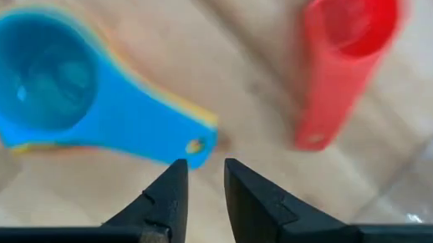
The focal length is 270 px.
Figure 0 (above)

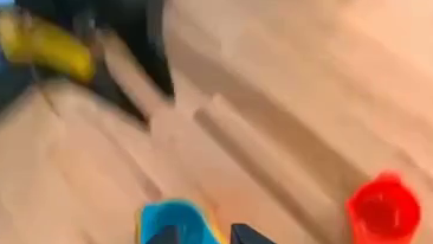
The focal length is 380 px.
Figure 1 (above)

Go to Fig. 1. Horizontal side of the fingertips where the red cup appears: right
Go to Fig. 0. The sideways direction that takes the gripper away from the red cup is left.
